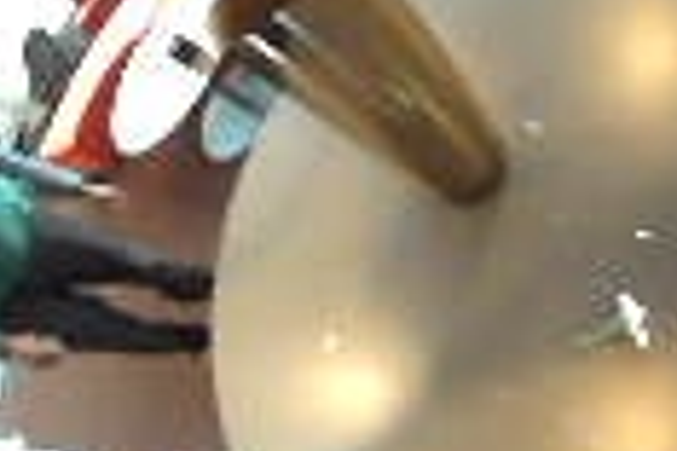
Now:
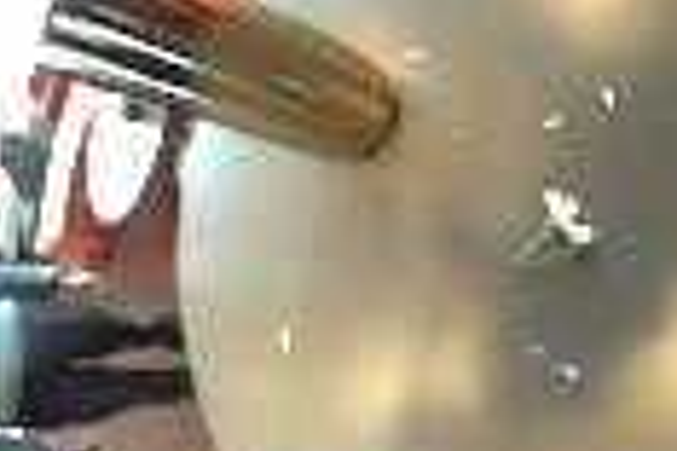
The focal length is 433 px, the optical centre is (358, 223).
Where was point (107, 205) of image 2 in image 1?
[128, 134]
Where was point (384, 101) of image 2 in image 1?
[492, 159]
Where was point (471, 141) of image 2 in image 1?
[564, 224]
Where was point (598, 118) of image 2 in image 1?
out of view
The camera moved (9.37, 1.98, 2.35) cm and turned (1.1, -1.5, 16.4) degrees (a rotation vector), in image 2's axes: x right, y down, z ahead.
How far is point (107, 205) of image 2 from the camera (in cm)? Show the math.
Match in image 1: (128, 134)
Lens distortion: too large to triangulate
Depth by eye ≈ 166.0 cm
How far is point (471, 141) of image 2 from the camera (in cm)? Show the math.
Match in image 1: (564, 224)
Lens distortion: too large to triangulate
Depth by eye ≈ 32.8 cm
